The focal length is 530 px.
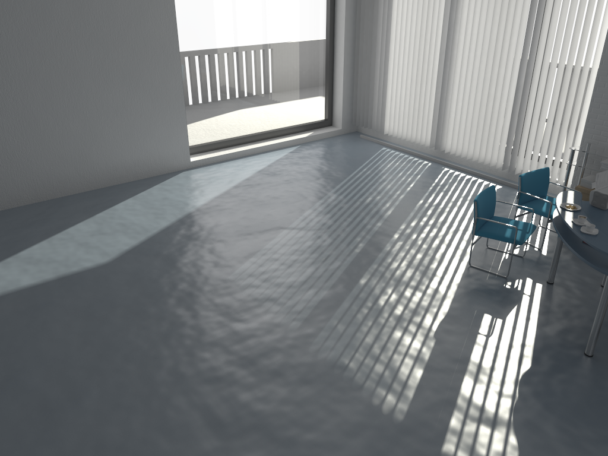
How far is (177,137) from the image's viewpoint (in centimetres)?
763

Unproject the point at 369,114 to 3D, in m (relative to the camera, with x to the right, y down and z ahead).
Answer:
(1.14, -1.98, 9.16)

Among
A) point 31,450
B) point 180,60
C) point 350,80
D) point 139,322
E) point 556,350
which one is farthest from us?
point 350,80

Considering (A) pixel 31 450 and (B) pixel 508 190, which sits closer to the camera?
(A) pixel 31 450

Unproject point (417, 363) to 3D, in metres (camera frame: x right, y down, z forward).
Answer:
(0.85, 1.02, 3.97)

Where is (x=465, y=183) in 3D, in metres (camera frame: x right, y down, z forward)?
(2.26, -0.63, 7.36)

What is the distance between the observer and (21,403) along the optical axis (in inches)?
142

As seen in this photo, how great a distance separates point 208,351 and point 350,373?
111cm

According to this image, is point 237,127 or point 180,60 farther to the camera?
point 237,127

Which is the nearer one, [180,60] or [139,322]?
[139,322]

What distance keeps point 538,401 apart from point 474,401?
44 centimetres

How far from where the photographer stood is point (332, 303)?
4.70m

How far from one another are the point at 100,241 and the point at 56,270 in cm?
66

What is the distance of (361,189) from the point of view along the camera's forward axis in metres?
7.14

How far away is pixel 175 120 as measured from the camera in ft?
24.7

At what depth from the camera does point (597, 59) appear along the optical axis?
19.8ft

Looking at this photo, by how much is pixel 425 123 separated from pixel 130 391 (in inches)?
245

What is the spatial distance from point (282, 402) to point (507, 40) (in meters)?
5.64

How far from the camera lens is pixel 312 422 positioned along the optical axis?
3450mm

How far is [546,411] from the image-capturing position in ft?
11.6

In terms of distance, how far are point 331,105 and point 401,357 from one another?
6.36 m

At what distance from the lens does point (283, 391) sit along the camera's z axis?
3.71 m

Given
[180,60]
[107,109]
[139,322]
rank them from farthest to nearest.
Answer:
[180,60], [107,109], [139,322]
